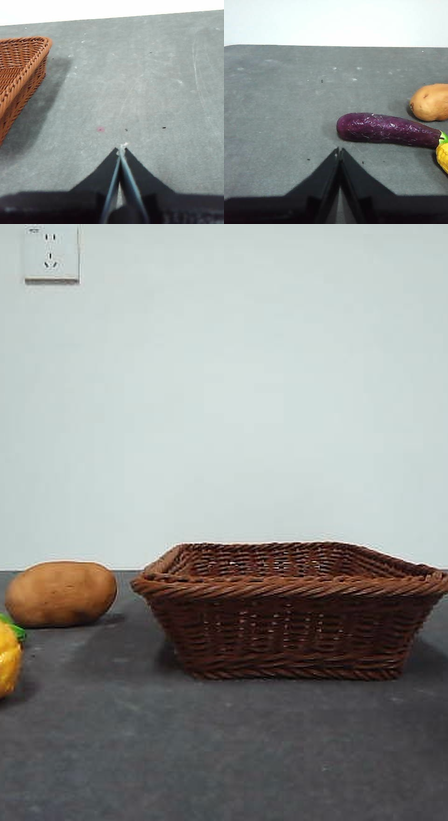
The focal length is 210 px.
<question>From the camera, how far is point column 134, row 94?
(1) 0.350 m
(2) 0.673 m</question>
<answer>1</answer>
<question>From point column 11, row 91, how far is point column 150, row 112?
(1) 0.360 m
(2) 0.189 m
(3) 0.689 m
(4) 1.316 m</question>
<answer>2</answer>
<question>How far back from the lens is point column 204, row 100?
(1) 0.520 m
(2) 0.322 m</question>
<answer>2</answer>
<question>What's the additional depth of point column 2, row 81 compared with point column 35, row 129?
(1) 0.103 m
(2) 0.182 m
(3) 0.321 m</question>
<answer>1</answer>
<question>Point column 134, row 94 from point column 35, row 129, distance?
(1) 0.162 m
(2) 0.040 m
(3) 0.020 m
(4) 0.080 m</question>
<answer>1</answer>
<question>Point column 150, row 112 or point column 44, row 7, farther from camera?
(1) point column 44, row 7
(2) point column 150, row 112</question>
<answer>1</answer>
